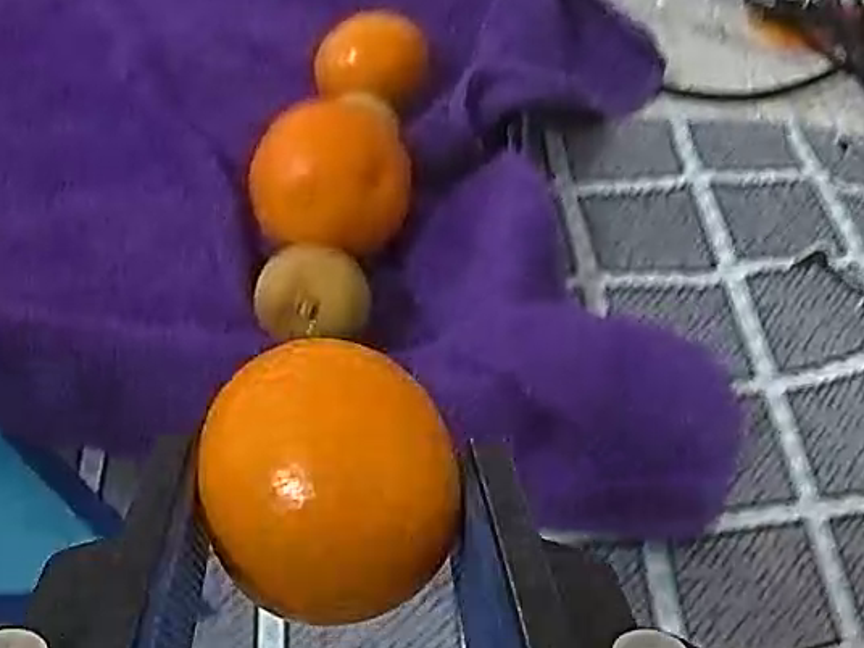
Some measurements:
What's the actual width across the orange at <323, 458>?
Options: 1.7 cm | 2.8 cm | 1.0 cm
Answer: 2.8 cm
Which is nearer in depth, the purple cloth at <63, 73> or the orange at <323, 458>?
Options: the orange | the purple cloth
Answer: the orange
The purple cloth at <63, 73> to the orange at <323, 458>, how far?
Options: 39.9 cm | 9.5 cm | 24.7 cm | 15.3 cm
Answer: 24.7 cm
